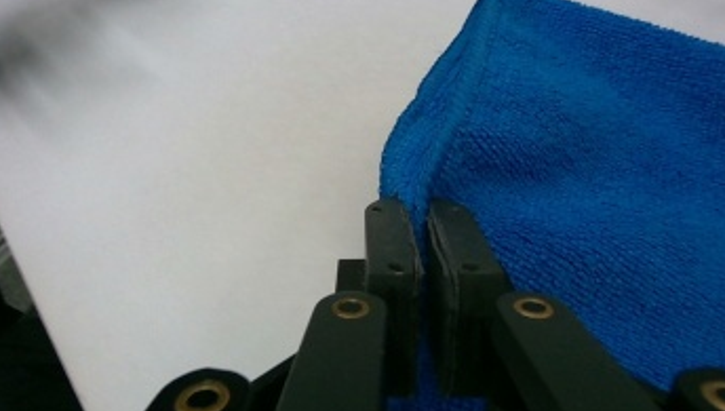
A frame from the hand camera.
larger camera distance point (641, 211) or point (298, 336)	point (298, 336)
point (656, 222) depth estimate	13.5 cm
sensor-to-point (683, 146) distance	15.5 cm
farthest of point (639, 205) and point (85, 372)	point (85, 372)
